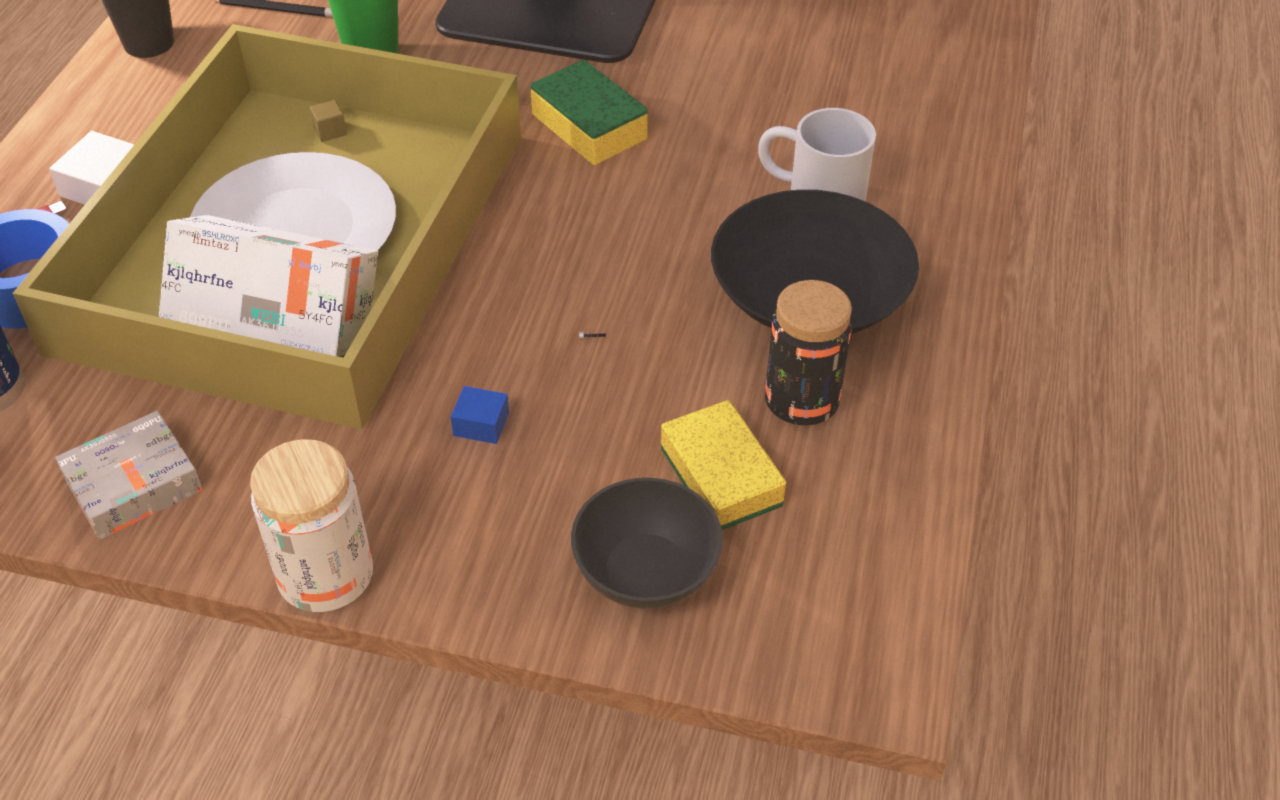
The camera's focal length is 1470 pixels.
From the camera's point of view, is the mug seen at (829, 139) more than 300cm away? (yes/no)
no
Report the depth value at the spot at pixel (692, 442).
about 116cm
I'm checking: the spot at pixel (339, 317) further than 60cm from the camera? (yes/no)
yes
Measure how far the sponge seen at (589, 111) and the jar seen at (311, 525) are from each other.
about 59cm
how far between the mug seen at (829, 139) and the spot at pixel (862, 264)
about 14cm
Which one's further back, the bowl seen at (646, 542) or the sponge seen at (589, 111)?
the sponge
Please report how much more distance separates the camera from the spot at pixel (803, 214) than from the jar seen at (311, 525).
about 33cm
